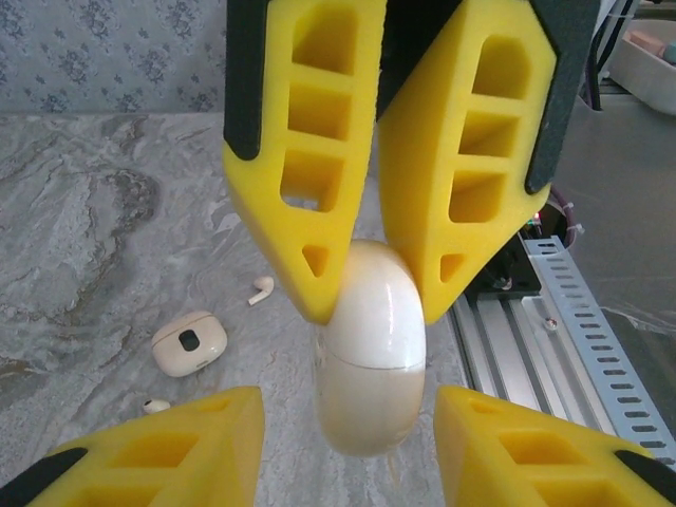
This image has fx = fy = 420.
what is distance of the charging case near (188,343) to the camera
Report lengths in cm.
I'd say 31.1 centimeters.
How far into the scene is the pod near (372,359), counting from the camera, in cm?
7.7 centimeters or so.
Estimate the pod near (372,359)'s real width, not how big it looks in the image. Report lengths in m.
Roughly 0.023 meters.
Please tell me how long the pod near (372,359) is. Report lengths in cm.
I'd put the pod near (372,359) at 4.5 centimeters.
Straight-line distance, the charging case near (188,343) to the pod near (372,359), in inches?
Roughly 10.5 inches.
